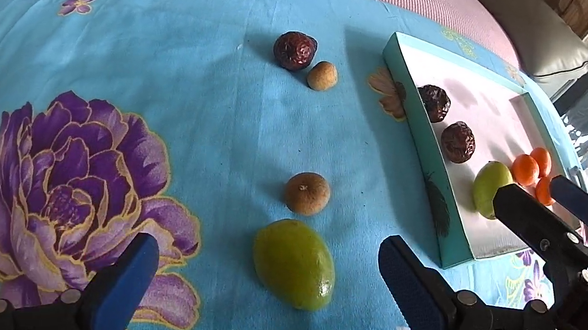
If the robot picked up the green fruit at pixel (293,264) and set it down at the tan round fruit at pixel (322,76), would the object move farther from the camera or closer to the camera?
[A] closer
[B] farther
[B] farther
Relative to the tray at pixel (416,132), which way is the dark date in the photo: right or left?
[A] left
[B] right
[A] left
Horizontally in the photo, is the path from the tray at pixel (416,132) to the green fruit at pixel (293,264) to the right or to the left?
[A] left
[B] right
[A] left
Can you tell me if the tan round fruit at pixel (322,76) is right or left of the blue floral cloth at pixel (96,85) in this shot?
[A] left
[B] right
[B] right
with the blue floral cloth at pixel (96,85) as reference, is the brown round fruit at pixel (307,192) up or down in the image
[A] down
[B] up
[A] down
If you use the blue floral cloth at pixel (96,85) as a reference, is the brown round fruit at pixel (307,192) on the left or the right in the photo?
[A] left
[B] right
[B] right
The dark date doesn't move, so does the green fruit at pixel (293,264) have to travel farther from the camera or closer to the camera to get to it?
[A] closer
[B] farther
[B] farther
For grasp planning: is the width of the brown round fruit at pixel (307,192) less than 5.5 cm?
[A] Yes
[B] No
[A] Yes
